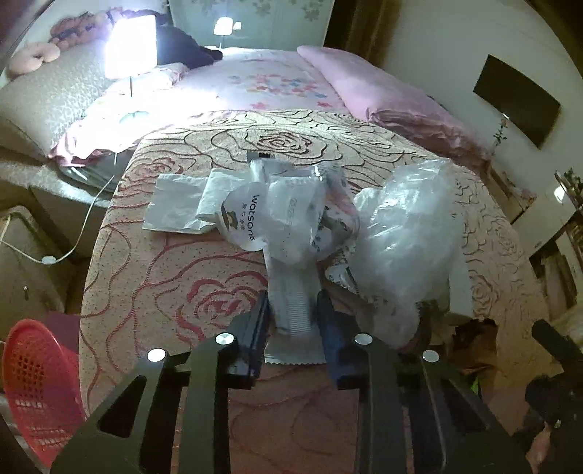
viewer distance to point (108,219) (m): 0.137
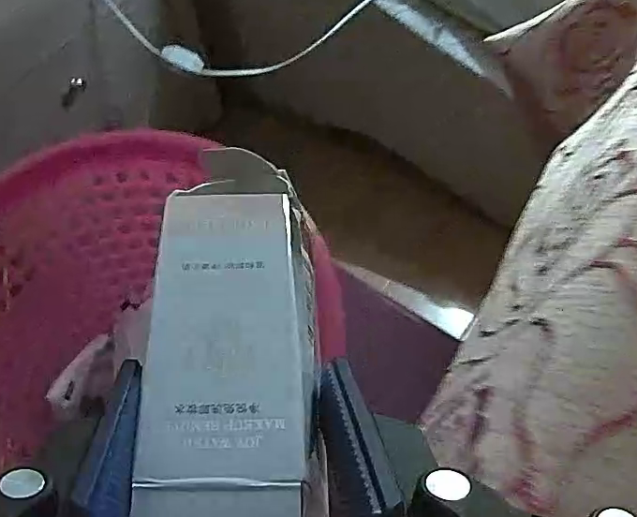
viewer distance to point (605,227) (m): 0.145
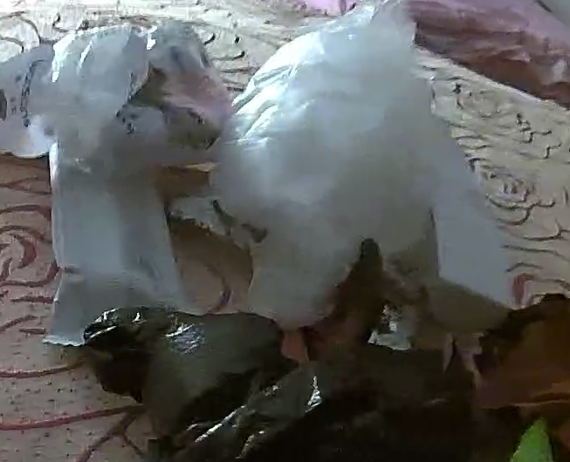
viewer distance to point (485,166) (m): 0.303
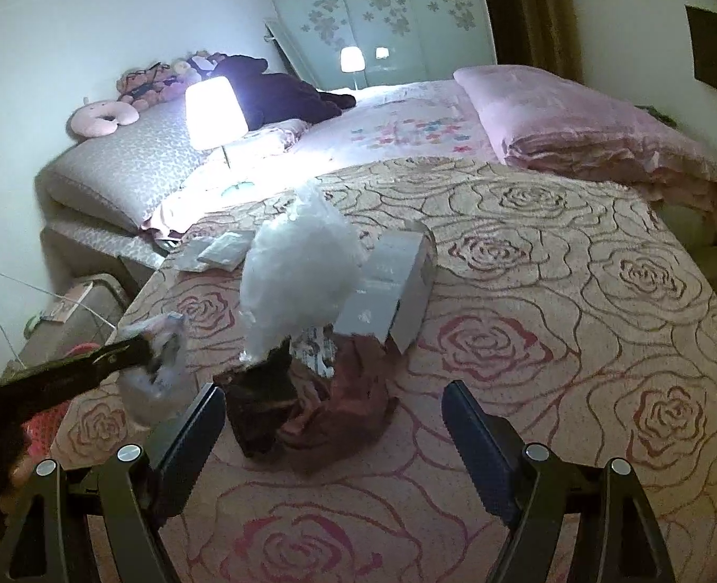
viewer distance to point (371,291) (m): 0.194
